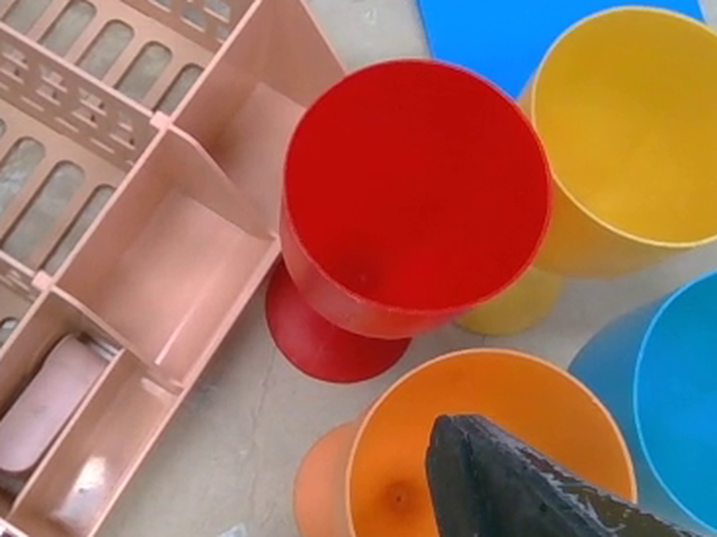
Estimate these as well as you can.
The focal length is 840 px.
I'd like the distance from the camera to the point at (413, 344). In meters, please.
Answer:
0.422
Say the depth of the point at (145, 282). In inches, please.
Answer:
14.8
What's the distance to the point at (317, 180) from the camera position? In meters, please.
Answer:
0.290
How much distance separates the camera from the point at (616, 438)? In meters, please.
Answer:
0.251
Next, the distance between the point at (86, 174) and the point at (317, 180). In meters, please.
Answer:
0.169
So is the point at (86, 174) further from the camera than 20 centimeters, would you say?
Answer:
Yes
